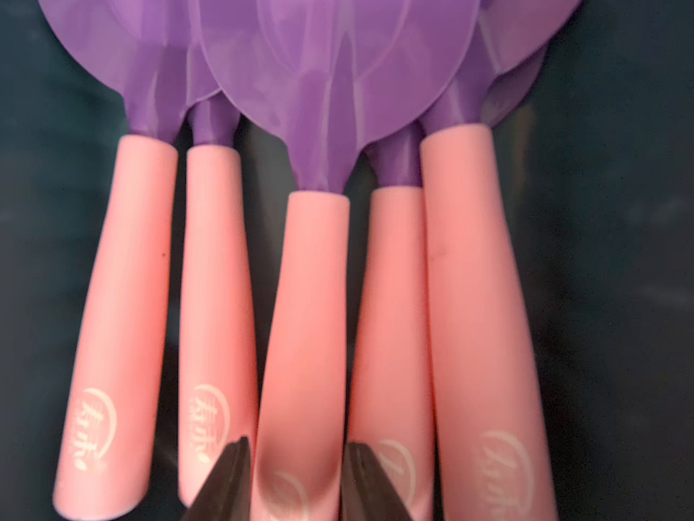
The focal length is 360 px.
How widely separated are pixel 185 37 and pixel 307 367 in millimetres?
92

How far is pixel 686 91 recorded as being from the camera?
0.233 ft

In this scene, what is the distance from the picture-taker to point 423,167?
10.0cm

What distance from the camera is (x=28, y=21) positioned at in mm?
90

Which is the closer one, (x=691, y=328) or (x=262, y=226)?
(x=691, y=328)

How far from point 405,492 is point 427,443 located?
12mm

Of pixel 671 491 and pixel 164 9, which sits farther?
pixel 164 9

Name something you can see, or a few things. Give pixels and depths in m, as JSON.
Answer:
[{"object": "held purple shovel", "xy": [309, 290], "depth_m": 0.093}]

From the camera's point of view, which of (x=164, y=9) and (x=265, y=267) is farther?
(x=265, y=267)

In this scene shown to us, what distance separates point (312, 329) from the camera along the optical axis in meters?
0.093

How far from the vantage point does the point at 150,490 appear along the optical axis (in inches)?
4.46

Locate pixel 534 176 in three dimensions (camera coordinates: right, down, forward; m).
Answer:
(0.052, -0.022, 0.111)

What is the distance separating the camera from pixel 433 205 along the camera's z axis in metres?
0.097

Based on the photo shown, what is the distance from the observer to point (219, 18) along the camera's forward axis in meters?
0.092

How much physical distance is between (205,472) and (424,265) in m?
0.081

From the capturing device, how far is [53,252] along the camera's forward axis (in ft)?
0.326

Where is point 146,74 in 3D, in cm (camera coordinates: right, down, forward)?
(-5.9, -5.1, 9.7)

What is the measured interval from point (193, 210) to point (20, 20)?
0.068 metres
